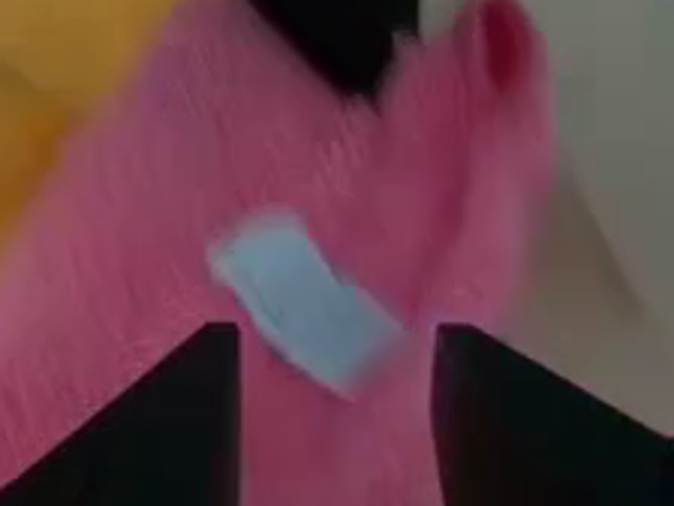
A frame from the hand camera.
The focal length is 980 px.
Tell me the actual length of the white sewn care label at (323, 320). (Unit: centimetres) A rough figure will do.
I'd put the white sewn care label at (323, 320) at 3 cm.
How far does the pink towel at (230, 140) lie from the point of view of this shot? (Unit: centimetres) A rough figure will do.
It's about 19 cm away.
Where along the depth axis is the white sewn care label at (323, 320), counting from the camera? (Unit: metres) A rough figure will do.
Somewhere near 0.18 m.
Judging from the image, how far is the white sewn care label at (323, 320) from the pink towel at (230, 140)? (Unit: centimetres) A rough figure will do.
Looks like 4 cm.
